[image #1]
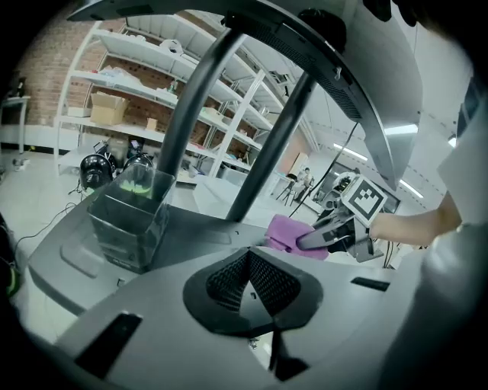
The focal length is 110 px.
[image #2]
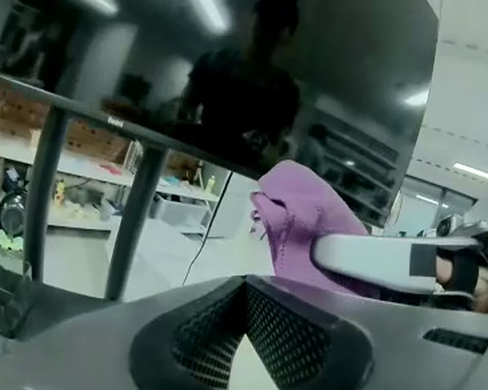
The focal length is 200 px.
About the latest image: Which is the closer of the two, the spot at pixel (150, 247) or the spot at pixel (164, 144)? The spot at pixel (164, 144).
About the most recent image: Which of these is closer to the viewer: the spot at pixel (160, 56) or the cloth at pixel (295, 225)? The cloth at pixel (295, 225).
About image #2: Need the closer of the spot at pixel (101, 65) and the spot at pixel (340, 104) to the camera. The spot at pixel (101, 65).
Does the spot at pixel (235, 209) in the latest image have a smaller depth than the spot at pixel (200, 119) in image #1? No.
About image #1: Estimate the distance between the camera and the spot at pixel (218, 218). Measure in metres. About 0.28 m.
